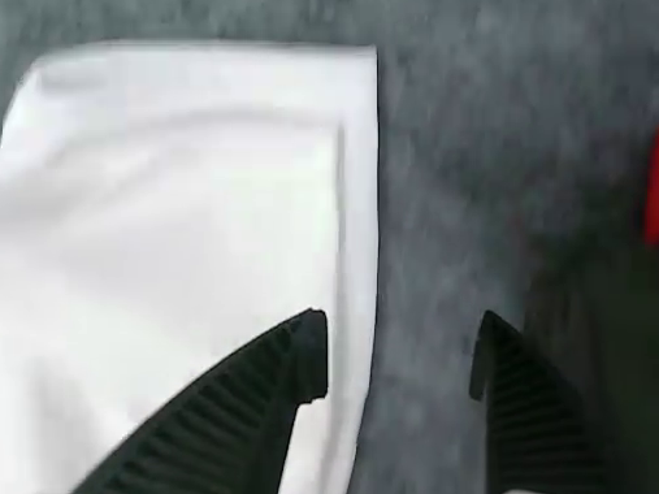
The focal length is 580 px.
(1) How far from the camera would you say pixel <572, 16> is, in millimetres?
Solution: around 182 millimetres
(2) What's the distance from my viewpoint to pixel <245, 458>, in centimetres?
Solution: around 8.9 centimetres
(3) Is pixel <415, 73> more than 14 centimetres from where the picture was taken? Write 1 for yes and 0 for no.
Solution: 1
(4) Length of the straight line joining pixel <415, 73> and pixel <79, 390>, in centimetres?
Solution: around 15.1 centimetres
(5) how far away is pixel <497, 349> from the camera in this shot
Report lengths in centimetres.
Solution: around 11.3 centimetres
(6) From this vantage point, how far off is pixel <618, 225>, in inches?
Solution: around 7.6 inches
